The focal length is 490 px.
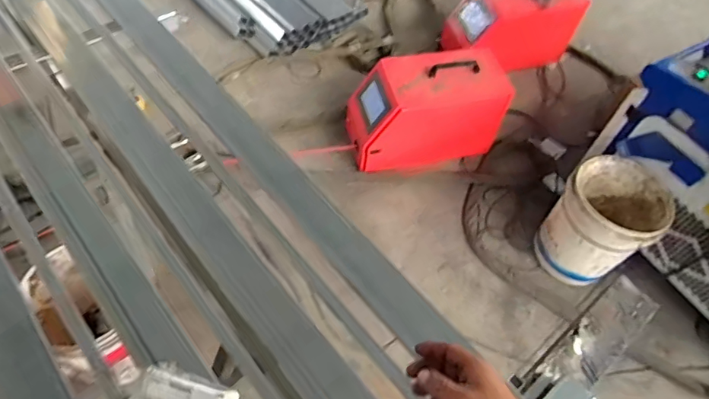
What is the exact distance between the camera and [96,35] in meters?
1.101

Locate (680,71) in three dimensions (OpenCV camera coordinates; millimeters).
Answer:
(976, -384, 1474)

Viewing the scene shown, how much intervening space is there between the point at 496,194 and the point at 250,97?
1.088m

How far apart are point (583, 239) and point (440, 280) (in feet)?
1.555

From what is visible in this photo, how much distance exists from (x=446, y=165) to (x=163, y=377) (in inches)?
60.81

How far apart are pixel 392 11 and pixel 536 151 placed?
1014 millimetres

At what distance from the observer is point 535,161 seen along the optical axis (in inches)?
83.58

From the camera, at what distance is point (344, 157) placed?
6.434 ft

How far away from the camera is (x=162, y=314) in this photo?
74.6 cm

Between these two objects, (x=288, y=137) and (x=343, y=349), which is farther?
(x=288, y=137)

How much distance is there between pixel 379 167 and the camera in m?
1.900

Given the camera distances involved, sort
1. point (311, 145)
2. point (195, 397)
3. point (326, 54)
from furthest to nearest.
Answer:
point (326, 54)
point (311, 145)
point (195, 397)

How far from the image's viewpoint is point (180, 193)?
86.4 cm

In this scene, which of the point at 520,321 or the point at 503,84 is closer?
the point at 520,321

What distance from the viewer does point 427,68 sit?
173.6cm

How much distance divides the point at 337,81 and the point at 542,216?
1.030 meters

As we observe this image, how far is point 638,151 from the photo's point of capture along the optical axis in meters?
1.634

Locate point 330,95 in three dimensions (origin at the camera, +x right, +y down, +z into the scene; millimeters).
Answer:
(-104, -451, 2138)

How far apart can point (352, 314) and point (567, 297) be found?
1.208 m

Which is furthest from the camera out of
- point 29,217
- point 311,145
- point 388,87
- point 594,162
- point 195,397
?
point 311,145

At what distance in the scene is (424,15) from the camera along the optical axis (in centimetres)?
242.7

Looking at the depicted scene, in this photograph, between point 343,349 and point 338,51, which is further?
point 338,51

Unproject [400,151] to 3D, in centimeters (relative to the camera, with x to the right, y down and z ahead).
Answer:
(17.5, -18.4, 187.4)
